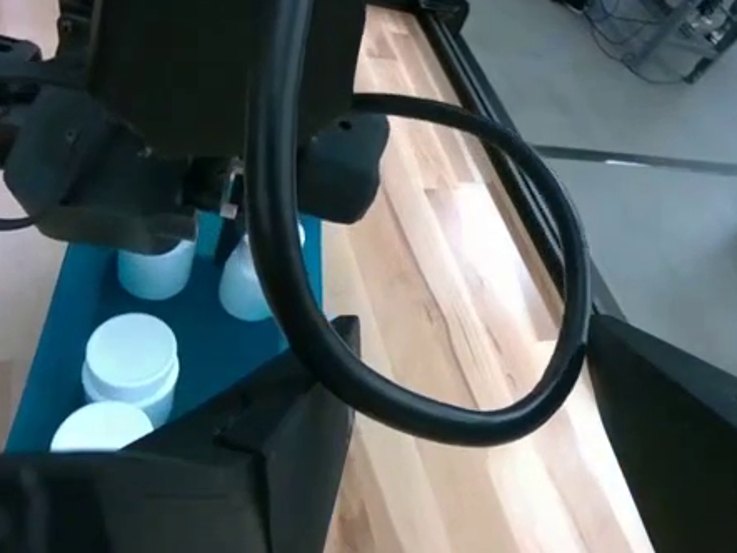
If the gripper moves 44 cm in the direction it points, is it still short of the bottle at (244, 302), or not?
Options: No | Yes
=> No
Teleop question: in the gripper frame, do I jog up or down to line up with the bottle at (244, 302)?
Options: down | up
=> down
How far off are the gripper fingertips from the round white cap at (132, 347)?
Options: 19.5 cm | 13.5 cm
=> 19.5 cm
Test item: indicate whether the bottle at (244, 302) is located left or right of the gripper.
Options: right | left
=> left
